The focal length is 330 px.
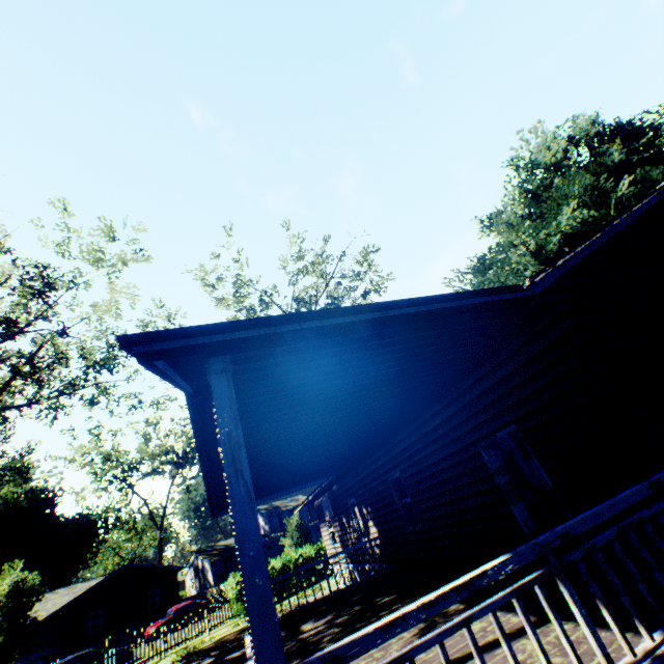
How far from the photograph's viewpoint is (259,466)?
7.76m

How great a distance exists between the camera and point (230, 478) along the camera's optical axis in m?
2.70

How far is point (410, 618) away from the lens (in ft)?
8.18

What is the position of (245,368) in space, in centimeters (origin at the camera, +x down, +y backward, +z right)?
(40, -364, -95)

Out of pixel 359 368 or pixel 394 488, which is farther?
pixel 394 488

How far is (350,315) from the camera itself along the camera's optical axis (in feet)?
10.8

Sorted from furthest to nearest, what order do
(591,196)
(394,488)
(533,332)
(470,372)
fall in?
(591,196), (394,488), (470,372), (533,332)

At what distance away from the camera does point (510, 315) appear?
16.2 ft

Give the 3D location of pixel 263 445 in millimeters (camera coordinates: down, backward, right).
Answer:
(2187, -6391, -1328)

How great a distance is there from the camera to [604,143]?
1178 inches

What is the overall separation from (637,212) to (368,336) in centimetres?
642

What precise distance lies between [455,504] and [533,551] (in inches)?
219

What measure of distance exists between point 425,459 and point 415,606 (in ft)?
22.0

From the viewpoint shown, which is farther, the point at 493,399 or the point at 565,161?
the point at 565,161

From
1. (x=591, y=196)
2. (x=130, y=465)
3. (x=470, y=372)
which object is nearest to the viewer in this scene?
(x=470, y=372)

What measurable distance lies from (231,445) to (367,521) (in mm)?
12485

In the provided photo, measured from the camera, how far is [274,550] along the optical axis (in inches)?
2048

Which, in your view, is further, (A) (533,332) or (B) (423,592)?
(B) (423,592)

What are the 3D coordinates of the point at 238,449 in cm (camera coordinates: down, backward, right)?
(101, -284, -80)

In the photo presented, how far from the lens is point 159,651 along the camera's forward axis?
19953 mm

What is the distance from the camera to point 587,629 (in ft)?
8.97

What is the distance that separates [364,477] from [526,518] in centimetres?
732

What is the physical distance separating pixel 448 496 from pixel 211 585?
51914 millimetres
